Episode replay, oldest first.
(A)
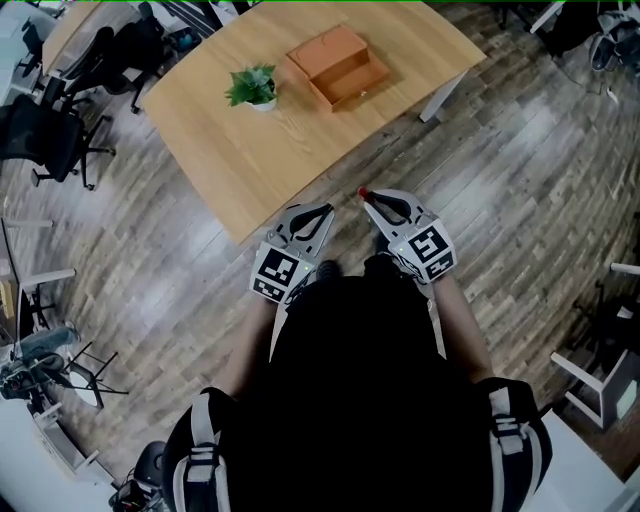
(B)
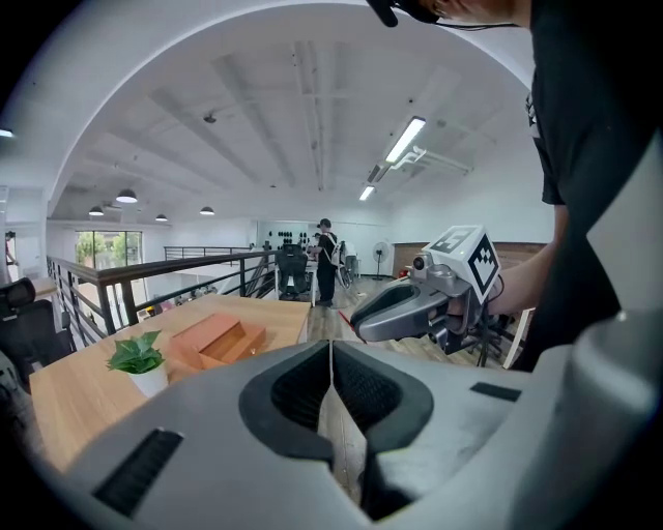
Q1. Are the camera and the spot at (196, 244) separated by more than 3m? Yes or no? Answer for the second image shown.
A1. yes

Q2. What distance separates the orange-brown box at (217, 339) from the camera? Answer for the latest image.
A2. The picture puts the orange-brown box at (217, 339) at a depth of 0.45m.

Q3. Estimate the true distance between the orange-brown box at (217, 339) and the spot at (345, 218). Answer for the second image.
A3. distance from the orange-brown box at (217, 339) to the spot at (345, 218) is roughly 5.73m

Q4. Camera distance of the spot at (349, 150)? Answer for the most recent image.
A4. The spot at (349, 150) sits 3.21m from the camera.

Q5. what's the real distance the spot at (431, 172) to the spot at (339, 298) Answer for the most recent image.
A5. The spot at (431, 172) and the spot at (339, 298) are 3.88m apart.

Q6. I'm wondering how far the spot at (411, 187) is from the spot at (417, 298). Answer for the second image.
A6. A string stretched from the spot at (417, 298) to the spot at (411, 187) would measure 5.33m.

